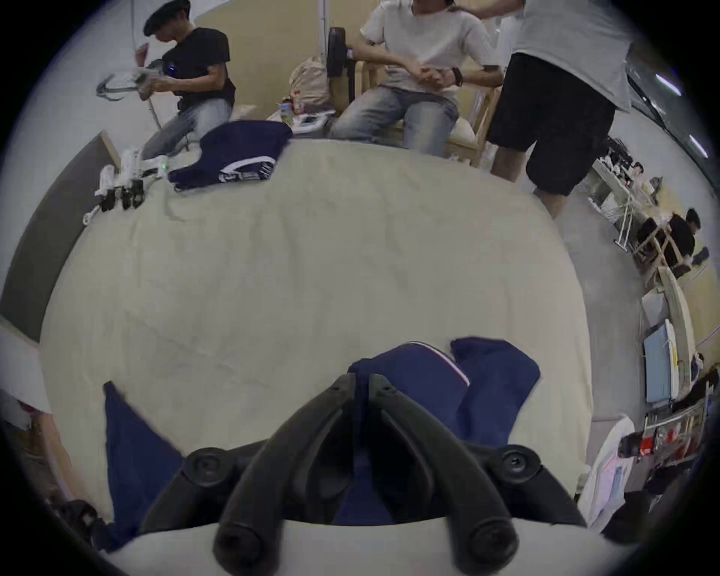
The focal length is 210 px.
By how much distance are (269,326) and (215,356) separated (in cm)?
8.2

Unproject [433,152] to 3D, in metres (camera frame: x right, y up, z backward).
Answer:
(0.239, 0.441, -0.578)

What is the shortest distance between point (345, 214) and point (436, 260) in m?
0.160

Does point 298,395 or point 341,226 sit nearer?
point 298,395

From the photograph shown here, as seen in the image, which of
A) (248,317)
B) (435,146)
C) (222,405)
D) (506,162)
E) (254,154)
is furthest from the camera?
(506,162)

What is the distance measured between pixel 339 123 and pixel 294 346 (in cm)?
73.0

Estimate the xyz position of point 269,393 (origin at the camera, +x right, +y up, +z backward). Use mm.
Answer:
(-99, -115, -202)

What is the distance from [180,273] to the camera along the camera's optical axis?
0.890ft

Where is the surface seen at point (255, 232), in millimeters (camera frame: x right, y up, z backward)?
(-170, 91, -311)

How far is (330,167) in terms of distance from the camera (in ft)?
1.334

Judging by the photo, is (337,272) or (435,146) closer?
(337,272)

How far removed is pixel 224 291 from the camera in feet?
0.848

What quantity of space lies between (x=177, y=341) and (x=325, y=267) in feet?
0.783

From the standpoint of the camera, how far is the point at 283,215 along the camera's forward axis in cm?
33.0

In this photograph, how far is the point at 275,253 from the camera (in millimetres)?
291

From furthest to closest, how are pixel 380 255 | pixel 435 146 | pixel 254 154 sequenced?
pixel 435 146 > pixel 254 154 > pixel 380 255

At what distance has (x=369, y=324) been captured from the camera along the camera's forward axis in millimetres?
245

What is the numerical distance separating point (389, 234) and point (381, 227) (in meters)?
0.020

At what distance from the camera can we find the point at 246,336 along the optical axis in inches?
9.09

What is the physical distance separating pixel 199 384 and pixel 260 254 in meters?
0.199

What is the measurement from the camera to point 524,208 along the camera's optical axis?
383 mm

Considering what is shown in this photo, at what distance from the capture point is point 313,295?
260 mm
